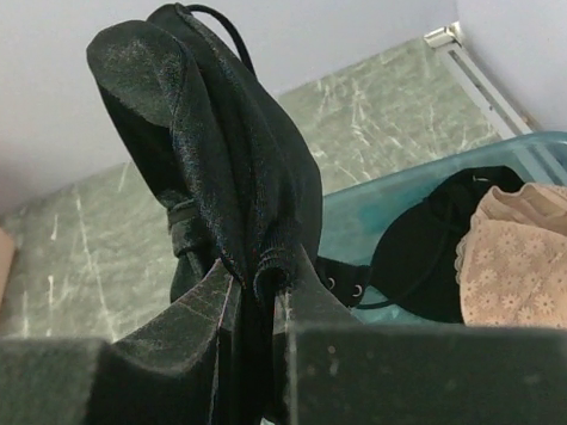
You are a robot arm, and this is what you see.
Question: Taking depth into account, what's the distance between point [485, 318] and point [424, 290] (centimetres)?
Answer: 5.8 centimetres

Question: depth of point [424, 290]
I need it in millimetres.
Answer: 481 millimetres

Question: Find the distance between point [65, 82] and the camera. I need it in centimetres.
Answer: 67.3 centimetres

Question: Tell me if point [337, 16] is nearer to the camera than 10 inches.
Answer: no

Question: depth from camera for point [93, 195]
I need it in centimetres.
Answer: 76.8 centimetres

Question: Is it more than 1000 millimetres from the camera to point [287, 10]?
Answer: no

